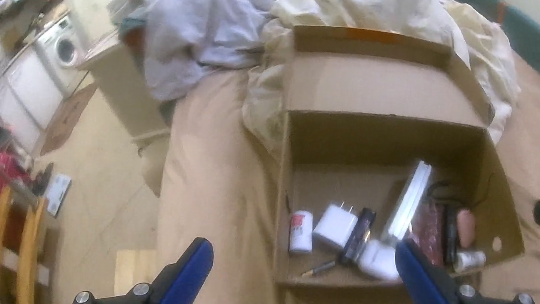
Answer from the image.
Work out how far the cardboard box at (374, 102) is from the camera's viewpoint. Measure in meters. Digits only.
0.269
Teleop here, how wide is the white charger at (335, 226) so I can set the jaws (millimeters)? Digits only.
40
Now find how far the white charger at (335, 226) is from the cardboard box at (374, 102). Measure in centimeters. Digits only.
15.4
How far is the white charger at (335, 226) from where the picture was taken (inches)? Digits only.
10.6
